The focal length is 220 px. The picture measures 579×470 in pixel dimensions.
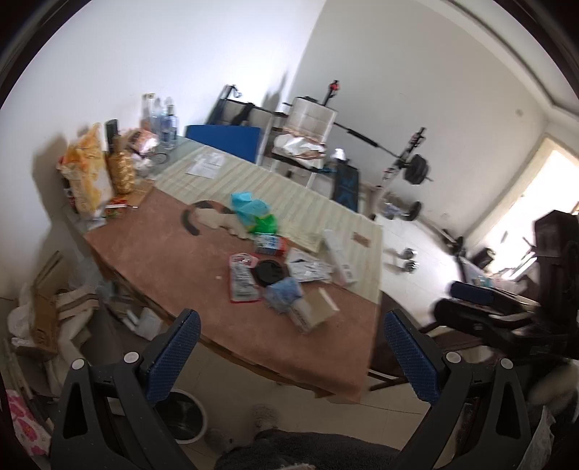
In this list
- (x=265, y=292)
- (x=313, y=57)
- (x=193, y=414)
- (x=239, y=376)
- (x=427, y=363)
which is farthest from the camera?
(x=313, y=57)

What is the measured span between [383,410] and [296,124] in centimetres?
238.1

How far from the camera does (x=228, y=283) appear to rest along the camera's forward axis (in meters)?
0.562

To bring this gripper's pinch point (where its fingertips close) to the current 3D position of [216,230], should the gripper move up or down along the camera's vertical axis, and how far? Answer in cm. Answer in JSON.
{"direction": "up", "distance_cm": 8.2}

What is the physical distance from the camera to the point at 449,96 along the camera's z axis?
152.1 centimetres

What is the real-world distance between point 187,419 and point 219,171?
1121mm

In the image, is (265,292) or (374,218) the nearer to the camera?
(265,292)

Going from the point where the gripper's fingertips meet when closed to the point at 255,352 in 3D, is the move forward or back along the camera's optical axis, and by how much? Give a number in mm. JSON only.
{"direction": "forward", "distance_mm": 341}

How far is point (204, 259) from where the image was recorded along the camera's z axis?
582 mm

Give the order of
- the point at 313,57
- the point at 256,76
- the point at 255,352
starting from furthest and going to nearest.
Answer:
the point at 313,57, the point at 256,76, the point at 255,352

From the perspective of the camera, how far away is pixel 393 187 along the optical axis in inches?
100.90

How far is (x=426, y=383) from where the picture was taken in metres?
0.061

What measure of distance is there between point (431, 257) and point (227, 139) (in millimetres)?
2459

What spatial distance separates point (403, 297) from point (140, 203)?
197.0cm

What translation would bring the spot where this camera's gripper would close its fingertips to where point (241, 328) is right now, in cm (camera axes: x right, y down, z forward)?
(-12.5, 16.4, 36.9)

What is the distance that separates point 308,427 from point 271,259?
0.999m

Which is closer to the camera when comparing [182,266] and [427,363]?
[427,363]

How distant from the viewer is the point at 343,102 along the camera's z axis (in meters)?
2.034

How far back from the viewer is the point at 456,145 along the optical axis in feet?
6.090

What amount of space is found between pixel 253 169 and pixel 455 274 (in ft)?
8.918

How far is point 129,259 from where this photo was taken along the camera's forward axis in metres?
0.496

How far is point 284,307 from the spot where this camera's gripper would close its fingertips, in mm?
431

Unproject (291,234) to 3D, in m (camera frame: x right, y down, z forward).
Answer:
(-0.009, -0.037, 0.725)

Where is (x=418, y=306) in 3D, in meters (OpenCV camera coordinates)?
(1.137, 0.560, 1.754)

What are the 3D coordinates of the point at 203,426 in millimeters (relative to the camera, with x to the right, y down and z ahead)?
(-359, 721, 611)

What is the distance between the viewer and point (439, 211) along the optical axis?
252.5 cm

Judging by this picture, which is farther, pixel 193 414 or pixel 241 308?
pixel 193 414
